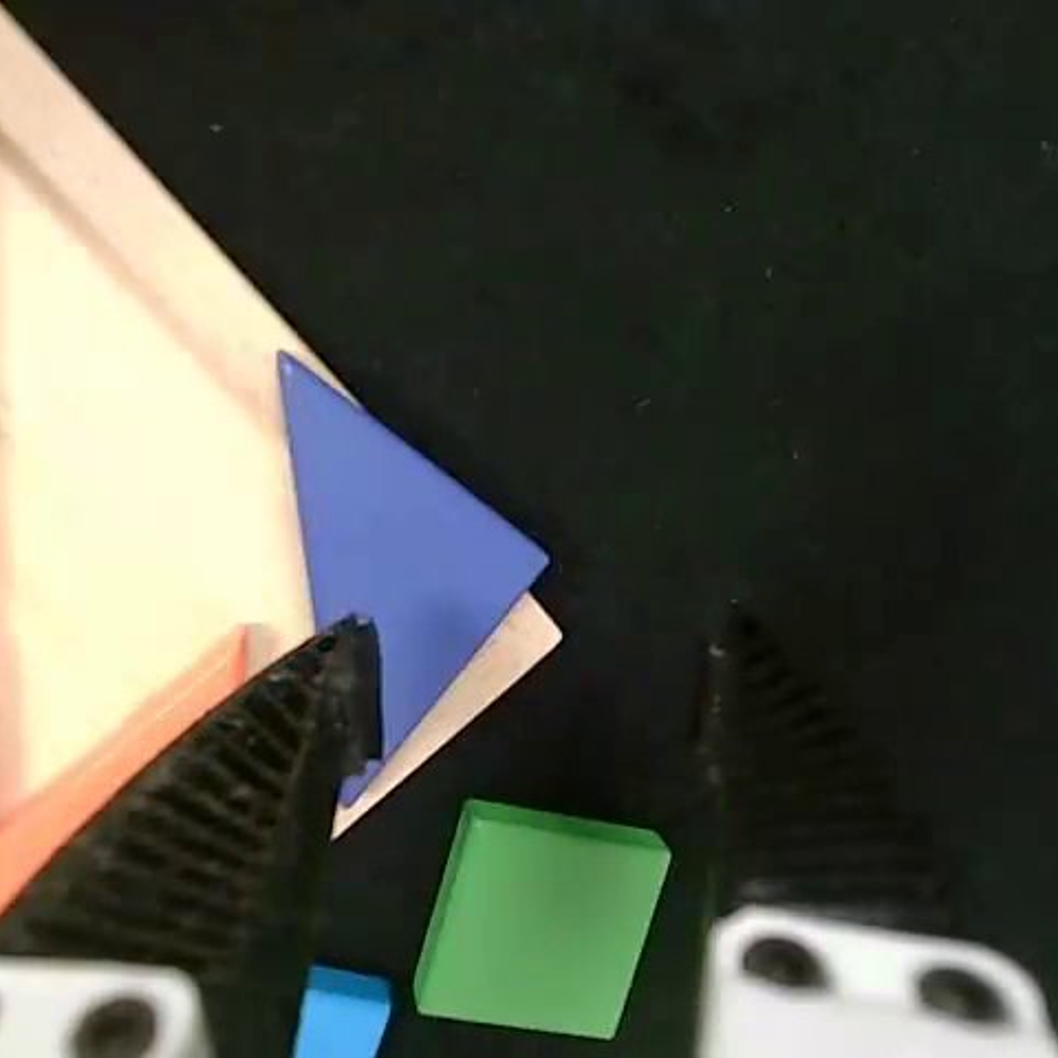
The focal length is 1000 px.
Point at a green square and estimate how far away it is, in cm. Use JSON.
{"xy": [541, 913], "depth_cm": 16.5}
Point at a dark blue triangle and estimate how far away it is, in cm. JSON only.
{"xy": [397, 554], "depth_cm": 15.0}
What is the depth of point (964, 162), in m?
0.158
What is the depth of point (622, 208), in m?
0.151
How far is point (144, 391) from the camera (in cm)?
14.4
